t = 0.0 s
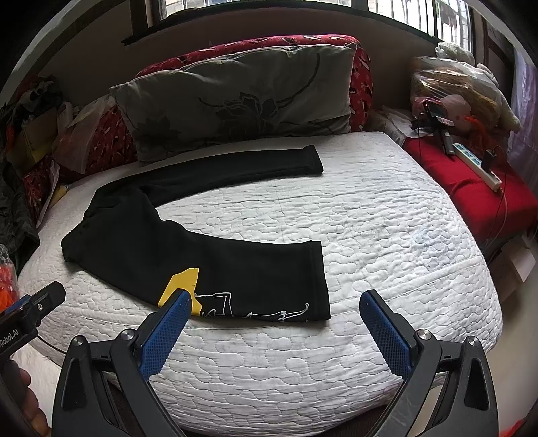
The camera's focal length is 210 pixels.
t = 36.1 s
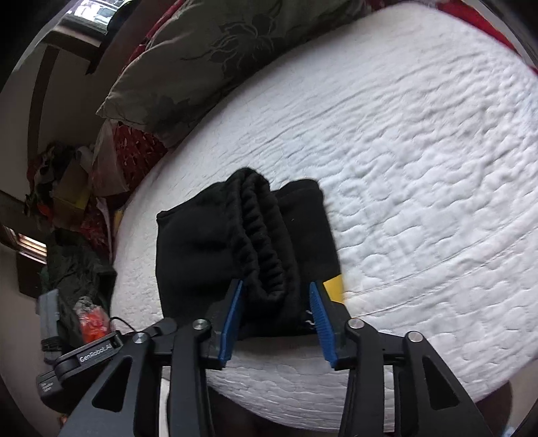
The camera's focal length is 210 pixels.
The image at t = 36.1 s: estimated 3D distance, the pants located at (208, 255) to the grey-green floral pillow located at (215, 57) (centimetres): 39.8
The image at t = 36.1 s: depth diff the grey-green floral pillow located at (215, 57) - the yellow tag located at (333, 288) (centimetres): 15.8
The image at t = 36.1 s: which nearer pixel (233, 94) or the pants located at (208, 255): pants located at (208, 255)
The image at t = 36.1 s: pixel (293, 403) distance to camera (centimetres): 13.8
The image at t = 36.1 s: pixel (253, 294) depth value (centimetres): 13.0
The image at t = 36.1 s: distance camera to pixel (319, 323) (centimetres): 9.2
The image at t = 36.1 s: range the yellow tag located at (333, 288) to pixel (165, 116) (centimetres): 51.7
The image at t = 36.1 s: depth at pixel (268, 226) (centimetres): 14.9
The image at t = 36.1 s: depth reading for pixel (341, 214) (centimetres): 15.5
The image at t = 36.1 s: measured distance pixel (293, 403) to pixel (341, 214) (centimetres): 17.3
